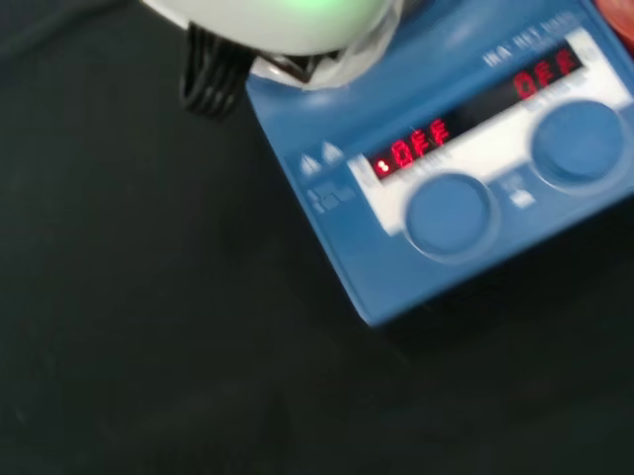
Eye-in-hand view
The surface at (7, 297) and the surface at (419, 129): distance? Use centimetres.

31.1

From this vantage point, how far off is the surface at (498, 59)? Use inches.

12.0

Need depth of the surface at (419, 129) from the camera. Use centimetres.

30.9

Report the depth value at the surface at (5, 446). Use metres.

0.379

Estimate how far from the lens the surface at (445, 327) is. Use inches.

12.5

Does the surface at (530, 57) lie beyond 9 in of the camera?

yes

